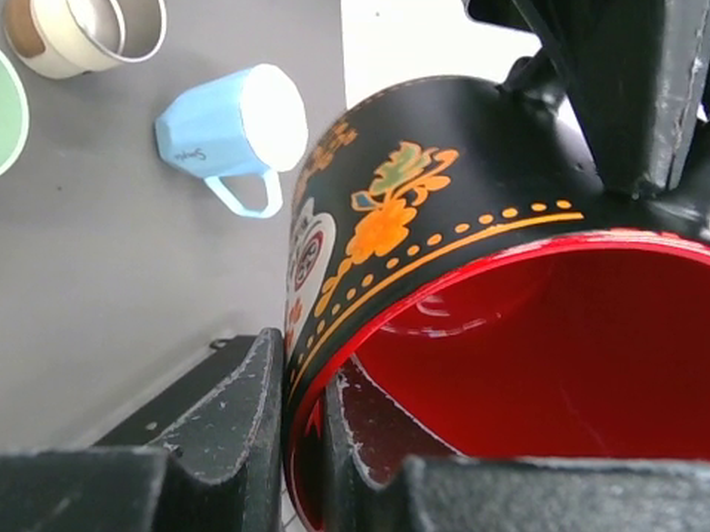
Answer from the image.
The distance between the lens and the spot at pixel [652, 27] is 9.3 centimetres.
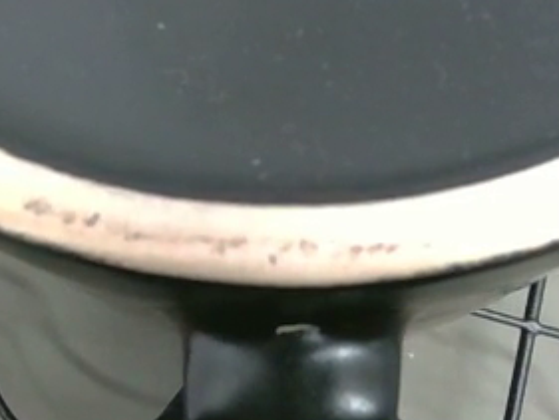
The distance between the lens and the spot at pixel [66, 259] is 6.1 centimetres.
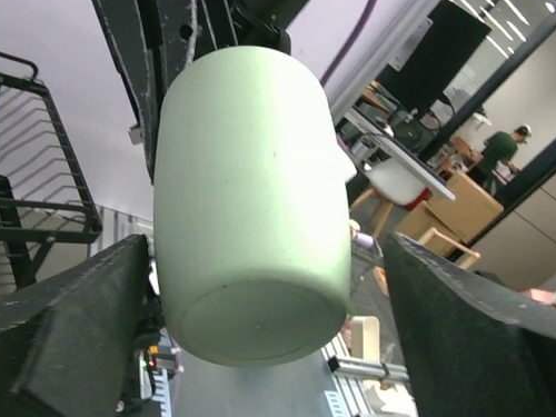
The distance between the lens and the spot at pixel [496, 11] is 418.6 centimetres.
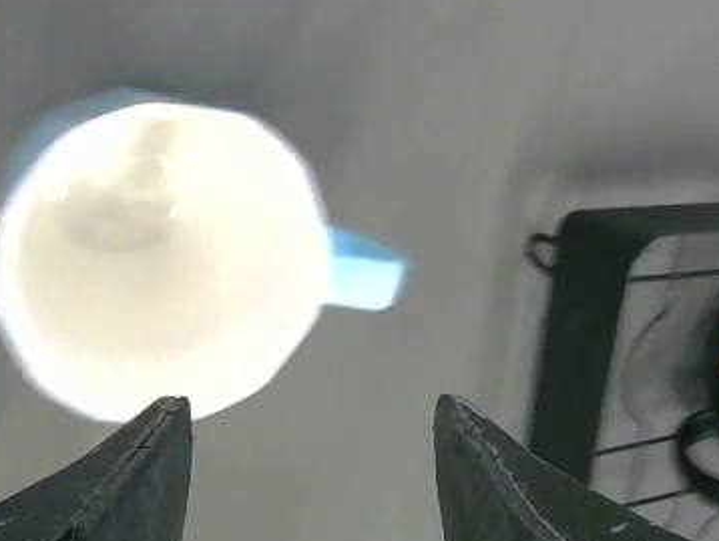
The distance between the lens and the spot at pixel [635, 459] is 41.7 centimetres.
